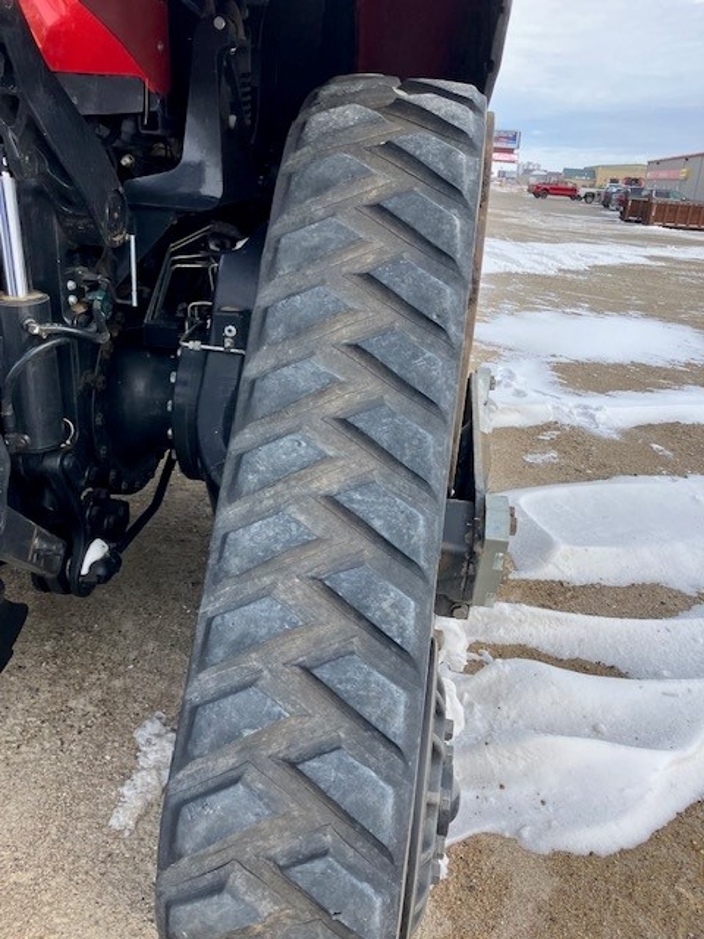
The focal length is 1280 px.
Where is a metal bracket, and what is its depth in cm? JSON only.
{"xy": [473, 515], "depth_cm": 253.2}
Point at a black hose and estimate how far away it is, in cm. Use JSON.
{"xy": [150, 506], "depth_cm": 316.2}
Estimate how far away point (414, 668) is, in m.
2.06
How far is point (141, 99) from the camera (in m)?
2.40
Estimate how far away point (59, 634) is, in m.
3.35
